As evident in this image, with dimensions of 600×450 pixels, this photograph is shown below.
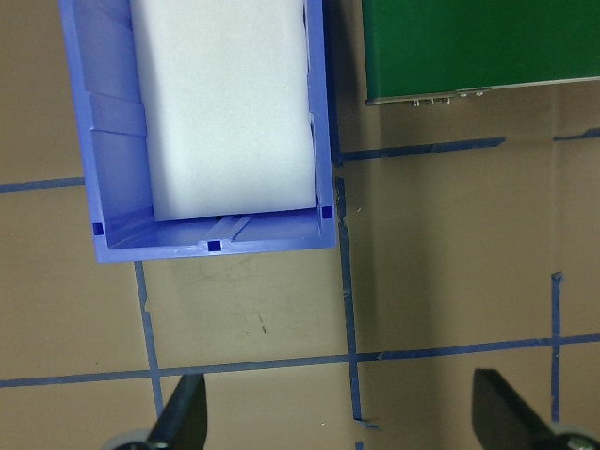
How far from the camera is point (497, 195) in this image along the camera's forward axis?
0.47m

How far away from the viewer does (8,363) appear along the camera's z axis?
527 millimetres

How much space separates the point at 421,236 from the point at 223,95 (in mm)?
255

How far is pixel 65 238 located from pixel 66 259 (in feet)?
0.08

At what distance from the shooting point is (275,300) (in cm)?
49.7

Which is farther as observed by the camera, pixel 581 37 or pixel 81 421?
pixel 81 421

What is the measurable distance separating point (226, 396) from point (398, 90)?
0.39m

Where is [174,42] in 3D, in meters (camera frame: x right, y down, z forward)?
(-0.120, -0.175, 0.420)

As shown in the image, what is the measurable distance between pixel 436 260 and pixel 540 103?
19.5cm

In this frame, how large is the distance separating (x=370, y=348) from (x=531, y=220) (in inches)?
8.91

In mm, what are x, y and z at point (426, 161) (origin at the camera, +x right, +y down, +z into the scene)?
(135, -68, 465)

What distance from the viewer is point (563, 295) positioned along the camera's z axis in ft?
1.57

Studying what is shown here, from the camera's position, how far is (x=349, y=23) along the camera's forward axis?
446mm

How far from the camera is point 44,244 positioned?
0.50 metres

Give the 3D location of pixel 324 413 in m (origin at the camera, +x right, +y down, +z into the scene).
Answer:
(0.029, 0.224, 0.517)

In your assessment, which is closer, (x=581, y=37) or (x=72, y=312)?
(x=581, y=37)

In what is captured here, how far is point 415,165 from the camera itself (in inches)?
18.33

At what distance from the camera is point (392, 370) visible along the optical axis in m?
0.50

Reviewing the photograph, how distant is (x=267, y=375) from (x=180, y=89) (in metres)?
0.33

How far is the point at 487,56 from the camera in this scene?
0.37 metres
